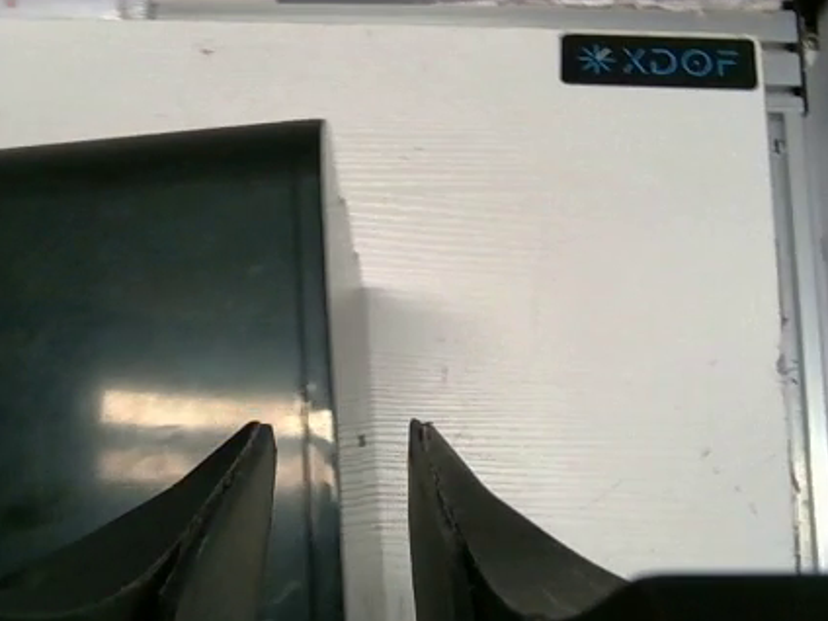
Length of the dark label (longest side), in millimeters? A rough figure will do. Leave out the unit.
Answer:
109
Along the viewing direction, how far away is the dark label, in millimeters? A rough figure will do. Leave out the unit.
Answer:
438
